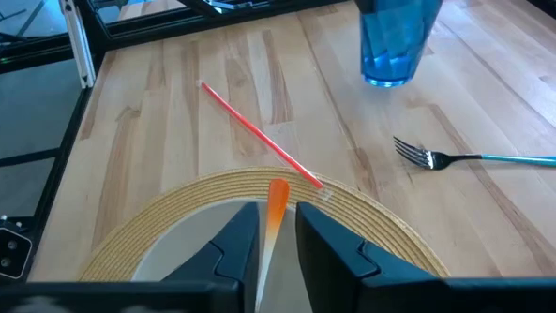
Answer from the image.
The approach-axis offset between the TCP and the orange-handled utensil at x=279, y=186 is 5 inches.
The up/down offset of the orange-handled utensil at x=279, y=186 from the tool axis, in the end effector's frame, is 2 inches down.
